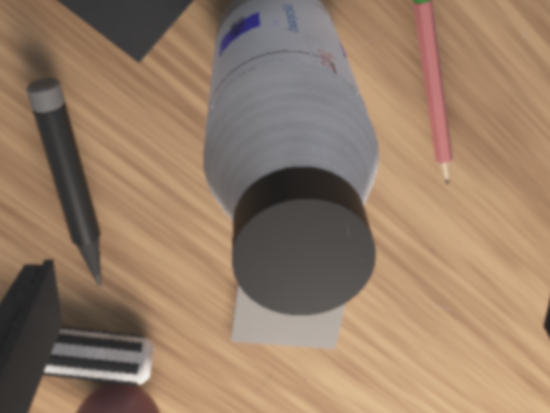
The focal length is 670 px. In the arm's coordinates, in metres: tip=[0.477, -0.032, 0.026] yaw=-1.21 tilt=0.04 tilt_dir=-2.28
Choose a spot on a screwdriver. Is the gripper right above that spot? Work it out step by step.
Screwdriver: pixel (68, 354)
Spot straight below the gripper: (300, 252)
Gap right in the image: about -0.089 m
Gap up in the image: about -0.145 m
Image right, in the arm's axes = (cos(yaw), sin(yaw)) = (cos(-1.21), sin(-1.21)) = (0.353, -0.936)
Image up, in the arm's axes = (-sin(yaw), cos(yaw)) = (0.936, 0.353)
Move = gap right * image right + gap up * image up = -0.089 * (0.353, -0.936) + (-0.145) * (0.936, 0.353) = (-0.167, 0.032) m
New position = tip + move = (0.477, -0.032) + (-0.167, 0.032) = (0.310, 0.000) m
Distance to move = sqrt((-0.167)^2 + 0.032^2) = 0.170 m
Lined up (within 0.02 m)? 0.170 >= 0.02, so no
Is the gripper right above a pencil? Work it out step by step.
Pencil: pixel (431, 71)
Spot straight below the gripper: (300, 252)
Gap right in the image: about 0.061 m
Gap up in the image: about -0.011 m (measured parallel to the ground, though from here the point appears above the landing spot)
Image right, in the arm's axes = (cos(yaw), sin(yaw)) = (cos(-1.21), sin(-1.21)) = (0.353, -0.936)
Image up, in the arm's axes = (-sin(yaw), cos(yaw)) = (0.936, 0.353)
Move = gap right * image right + gap up * image up = 0.061 * (0.353, -0.936) + (-0.011) * (0.936, 0.353) = (0.011, -0.061) m
New position = tip + move = (0.477, -0.032) + (0.011, -0.061) = (0.488, -0.093) m
Distance to move = sqrt(0.011^2 + (-0.061)^2) = 0.062 m
Lined up (within 0.02 m)? 0.062 >= 0.02, so no
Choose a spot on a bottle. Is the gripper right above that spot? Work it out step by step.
Bottle: pixel (289, 152)
Spot straight below the gripper: (300, 252)
Gap right in the image: about -0.001 m
Gap up in the image: about 0.013 m
Image right, in the arm's axes = (cos(yaw), sin(yaw)) = (cos(-1.21), sin(-1.21)) = (0.353, -0.936)
Image up, in the arm's axes = (-sin(yaw), cos(yaw)) = (0.936, 0.353)
Move = gap right * image right + gap up * image up = -0.001 * (0.353, -0.936) + 0.013 * (0.936, 0.353) = (0.012, 0.006) m
New position = tip + move = (0.477, -0.032) + (0.012, 0.006) = (0.489, -0.026) m
Distance to move = sqrt(0.012^2 + 0.006^2) = 0.013 m
Lined up (within 0.02 m)? 0.013 < 0.02, so yes
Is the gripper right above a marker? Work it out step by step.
Marker: pixel (67, 169)
Spot straight below the gripper: (300, 252)
Gap right in the image: about -0.081 m
Gap up in the image: about -0.052 m (measured parallel to the ground, though from here the point appears above the landing spot)
Image right, in the arm's axes = (cos(yaw), sin(yaw)) = (cos(-1.21), sin(-1.21)) = (0.353, -0.936)
Image up, in the arm's axes = (-sin(yaw), cos(yaw)) = (0.936, 0.353)
Move = gap right * image right + gap up * image up = -0.081 * (0.353, -0.936) + (-0.052) * (0.936, 0.353) = (-0.077, 0.057) m
New position = tip + move = (0.477, -0.032) + (-0.077, 0.057) = (0.400, 0.025) m
Distance to move = sqrt((-0.077)^2 + 0.057^2) = 0.096 m
Lined up (within 0.02 m)? 0.096 >= 0.02, so no
